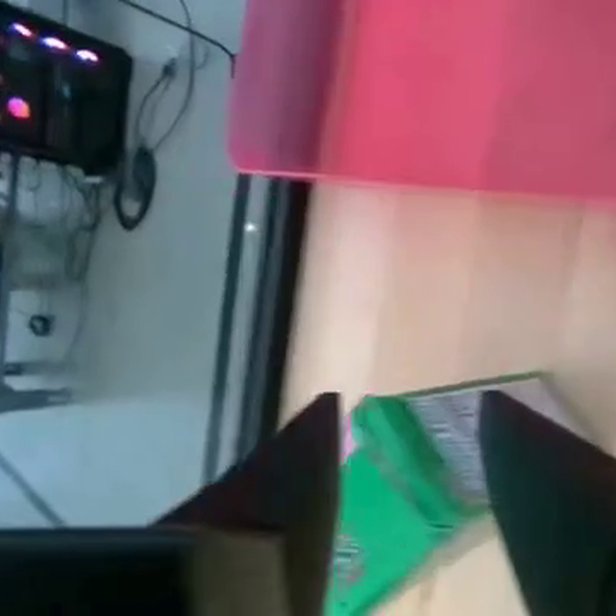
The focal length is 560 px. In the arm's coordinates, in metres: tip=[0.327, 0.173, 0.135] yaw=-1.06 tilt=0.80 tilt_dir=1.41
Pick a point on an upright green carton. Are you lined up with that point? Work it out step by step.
Upright green carton: at (396, 488)
Going straight down, the gripper lands at: (605, 392)
Error right in the picture ≈ -0.018 m
Error up in the picture ≈ -0.021 m
Picture right, in the arm's axes = (cos(yaw), sin(yaw)) = (cos(-1.06), sin(-1.06)) = (0.489, -0.872)
Picture up, in the arm's axes = (-sin(yaw), cos(yaw)) = (0.872, 0.489)
Move = error right × picture right + error up × picture up = -0.018 × (0.489, -0.872) + (-0.021) × (0.872, 0.489) = (-0.027, 0.005) m
Goal = tip + move = (0.327, 0.173) + (-0.027, 0.005) = (0.300, 0.178) m
Distance to move = √((-0.027)² + 0.005²) = 0.027 m
Lined up (within 0.02 m)? 0.027 ≥ 0.02, so no
